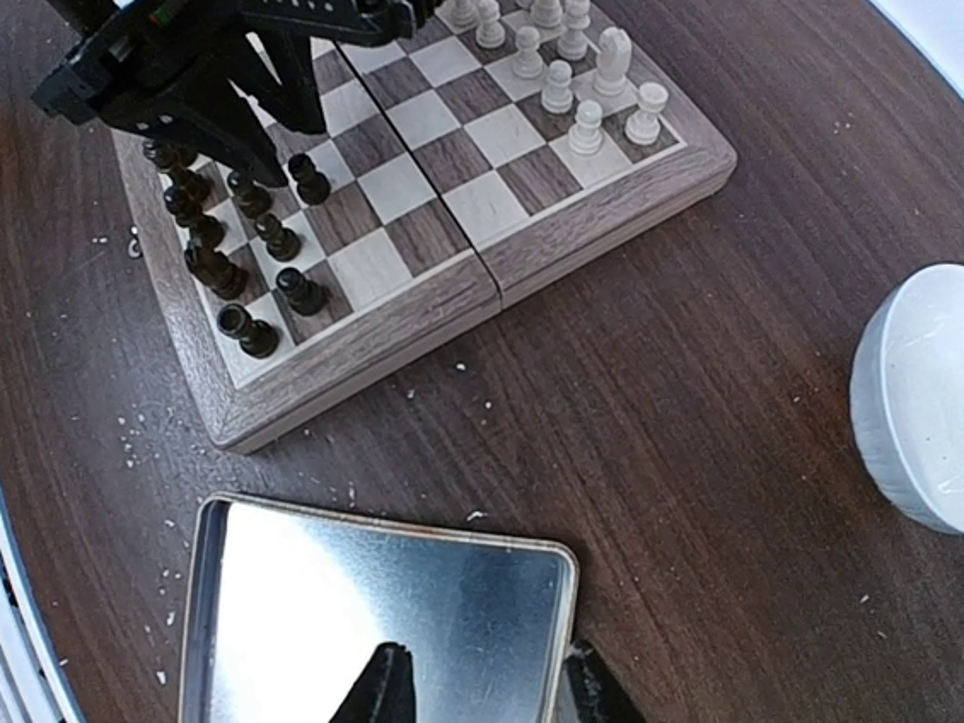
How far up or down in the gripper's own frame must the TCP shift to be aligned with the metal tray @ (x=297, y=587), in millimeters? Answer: Shift 102 millimeters down.
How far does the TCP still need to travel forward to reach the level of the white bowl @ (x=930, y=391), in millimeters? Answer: Looks like 138 millimeters.
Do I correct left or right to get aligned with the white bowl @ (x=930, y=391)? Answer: The answer is right.
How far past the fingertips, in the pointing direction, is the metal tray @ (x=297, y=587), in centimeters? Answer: 11.3 centimeters more.
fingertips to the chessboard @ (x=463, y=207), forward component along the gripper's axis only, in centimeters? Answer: It's 19.9 centimeters.
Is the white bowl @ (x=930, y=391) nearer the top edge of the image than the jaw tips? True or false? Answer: True.
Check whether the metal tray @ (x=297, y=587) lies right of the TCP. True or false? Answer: false
